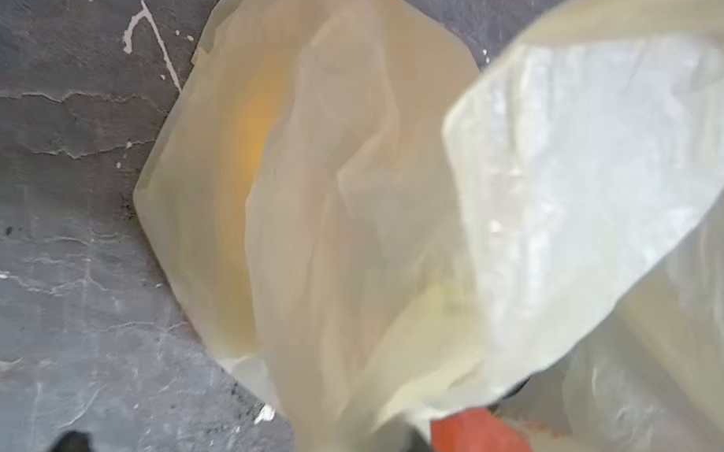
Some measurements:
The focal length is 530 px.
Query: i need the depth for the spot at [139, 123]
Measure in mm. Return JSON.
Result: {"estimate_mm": 215}
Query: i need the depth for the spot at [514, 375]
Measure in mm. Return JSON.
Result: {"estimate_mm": 95}
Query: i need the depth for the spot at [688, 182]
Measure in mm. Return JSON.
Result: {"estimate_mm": 102}
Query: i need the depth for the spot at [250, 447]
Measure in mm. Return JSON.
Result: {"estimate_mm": 265}
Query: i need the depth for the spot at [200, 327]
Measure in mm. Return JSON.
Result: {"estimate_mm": 233}
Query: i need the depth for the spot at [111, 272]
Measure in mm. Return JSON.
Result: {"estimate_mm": 205}
